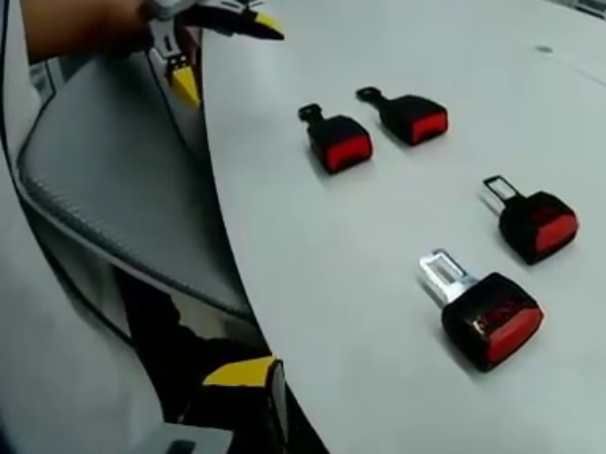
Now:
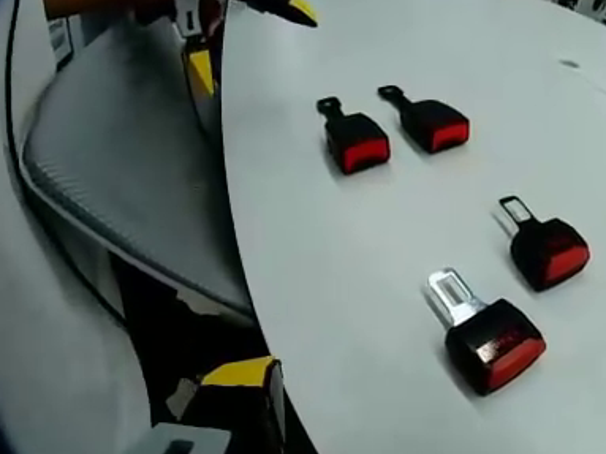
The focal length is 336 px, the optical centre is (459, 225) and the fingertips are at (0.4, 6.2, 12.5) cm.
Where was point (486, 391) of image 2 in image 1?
[487, 366]
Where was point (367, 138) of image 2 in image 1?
[349, 136]
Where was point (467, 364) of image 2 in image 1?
[465, 340]
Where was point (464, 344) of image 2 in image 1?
[460, 319]
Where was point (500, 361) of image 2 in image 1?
[498, 332]
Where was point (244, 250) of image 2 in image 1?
[238, 255]
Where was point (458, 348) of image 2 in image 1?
[454, 325]
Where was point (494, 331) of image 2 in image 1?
[489, 304]
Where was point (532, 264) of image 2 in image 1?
[521, 238]
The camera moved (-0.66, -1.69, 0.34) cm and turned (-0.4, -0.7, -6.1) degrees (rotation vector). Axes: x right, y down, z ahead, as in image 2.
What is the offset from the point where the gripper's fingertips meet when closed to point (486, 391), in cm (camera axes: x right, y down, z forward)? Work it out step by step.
Match in image 1: (487, 366)
Lens distortion: too large to triangulate
Depth ≈ 18.6 cm
Right of the camera ≈ 1.7 cm
Down from the camera ≈ 10.1 cm
Offset = (right, down, depth) − fingertips = (1.7, 10.1, 18.6) − (0.4, 6.2, 12.5) = (1.3, 3.9, 6.1) cm
Between the fingers? no
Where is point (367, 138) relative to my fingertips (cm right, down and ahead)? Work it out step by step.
Match in image 1: (349, 136)
Lens distortion: too large to triangulate
Depth ≈ 30.3 cm
Right of the camera ≈ -8.6 cm
Down from the camera ≈ -8.2 cm
Offset = (right, down, depth) − fingertips = (-8.6, -8.2, 30.3) − (0.4, 6.2, 12.5) = (-9.0, -14.4, 17.8) cm
Between the fingers? no
